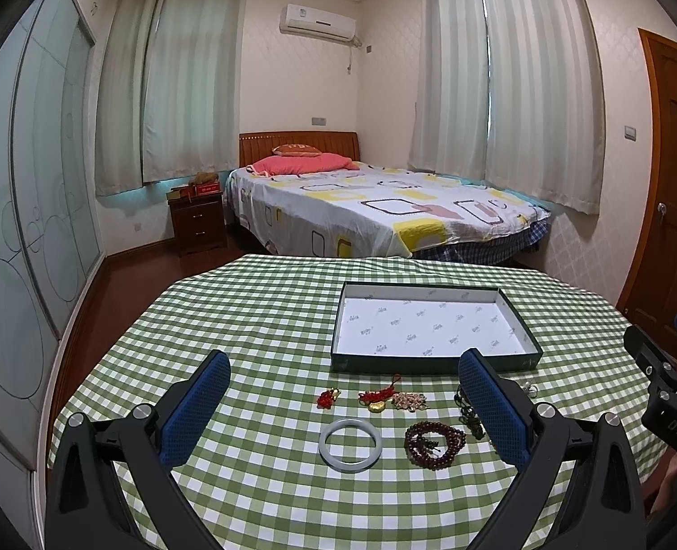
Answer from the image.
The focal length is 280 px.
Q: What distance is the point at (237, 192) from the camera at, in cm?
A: approximately 200.6 cm
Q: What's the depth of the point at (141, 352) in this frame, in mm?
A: approximately 377 mm
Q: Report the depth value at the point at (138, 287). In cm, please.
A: approximately 155.4 cm
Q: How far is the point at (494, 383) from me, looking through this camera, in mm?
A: approximately 82 mm
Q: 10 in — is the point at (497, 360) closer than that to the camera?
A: no
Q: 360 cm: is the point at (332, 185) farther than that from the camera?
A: no
